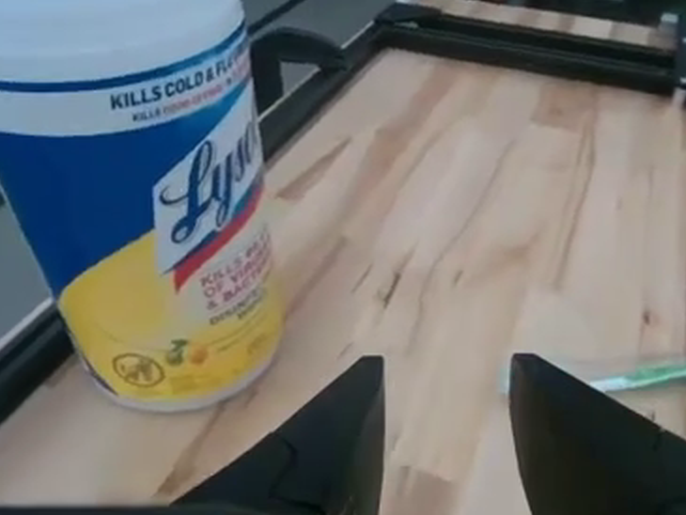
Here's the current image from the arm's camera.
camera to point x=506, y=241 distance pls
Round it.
Its depth is about 17 in.
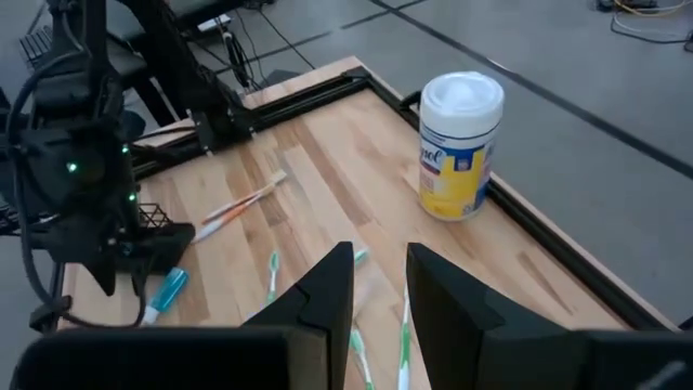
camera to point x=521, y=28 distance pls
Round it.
Its depth is about 108 in.
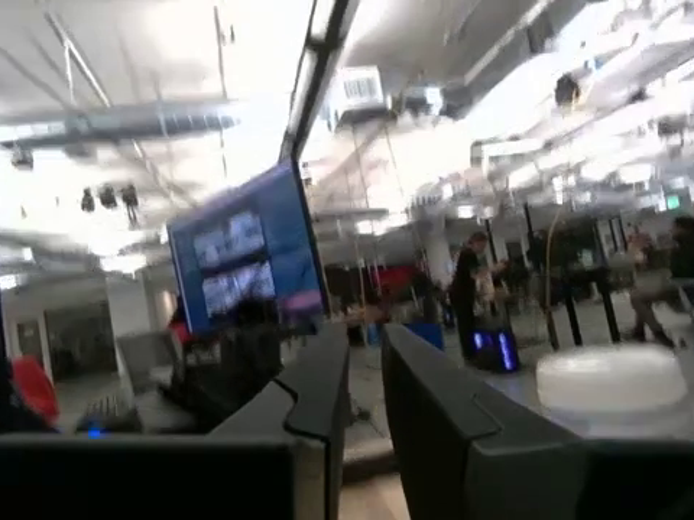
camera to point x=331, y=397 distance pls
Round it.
Its depth is about 3 in.
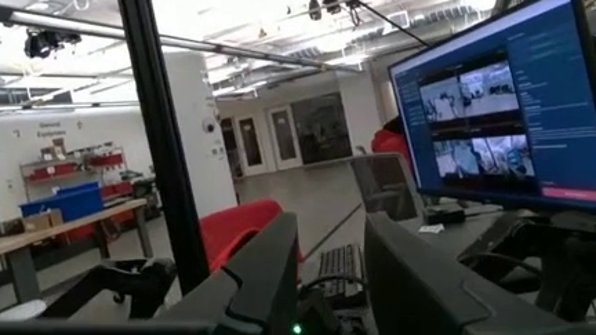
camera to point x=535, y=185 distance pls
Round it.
Its depth is about 37 in.
